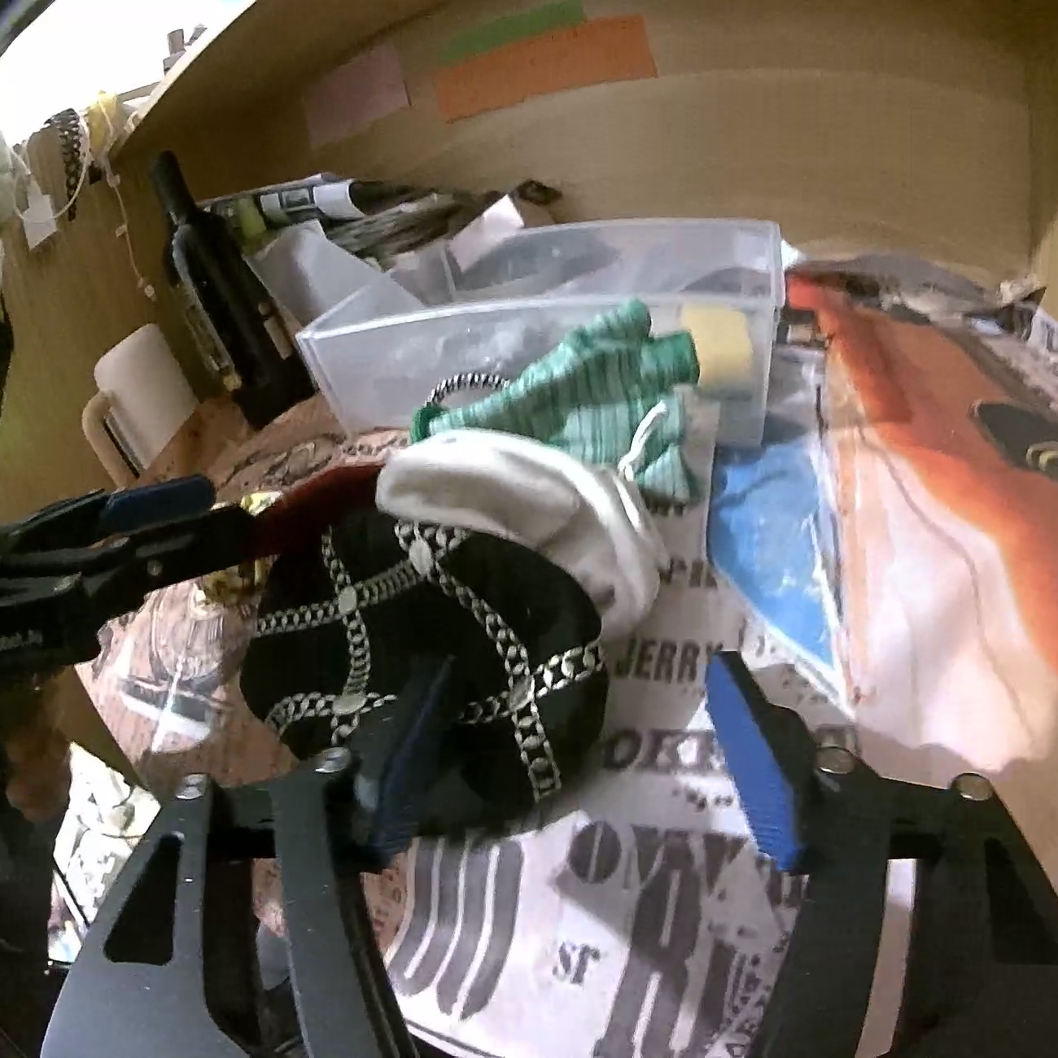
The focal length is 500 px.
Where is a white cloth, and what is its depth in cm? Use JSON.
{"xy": [530, 505], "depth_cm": 14.6}
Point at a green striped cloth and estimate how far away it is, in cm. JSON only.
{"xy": [595, 391], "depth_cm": 18.1}
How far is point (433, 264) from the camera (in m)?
0.335
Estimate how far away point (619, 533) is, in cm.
14.3
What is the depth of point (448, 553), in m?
0.127
